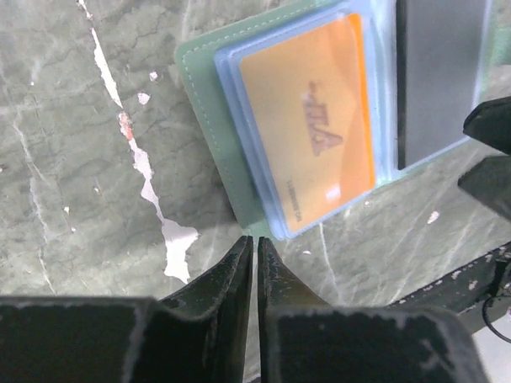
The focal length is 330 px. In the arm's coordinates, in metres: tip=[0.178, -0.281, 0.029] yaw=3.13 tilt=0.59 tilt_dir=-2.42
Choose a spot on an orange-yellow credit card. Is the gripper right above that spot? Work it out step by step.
Orange-yellow credit card: at (306, 82)
Spot straight below the gripper: (253, 224)
Gap right in the image ≈ 0.020 m
Gap up in the image ≈ 0.068 m
Image right, in the arm's axes = (cos(yaw), sin(yaw)) = (cos(3.13), sin(3.13)) = (-1.000, 0.012)
Image up, in the arm's axes = (-sin(yaw), cos(yaw)) = (-0.012, -1.000)
Move = gap right × image right + gap up × image up = 0.020 × (-1.000, 0.012) + 0.068 × (-0.012, -1.000) = (-0.021, -0.068) m
New position = tip + move = (0.178, -0.281) + (-0.021, -0.068) = (0.157, -0.349) m
Length of the move = √((-0.021)² + (-0.068)²) = 0.071 m
Lined up (within 0.02 m)? 0.071 ≥ 0.02, so no
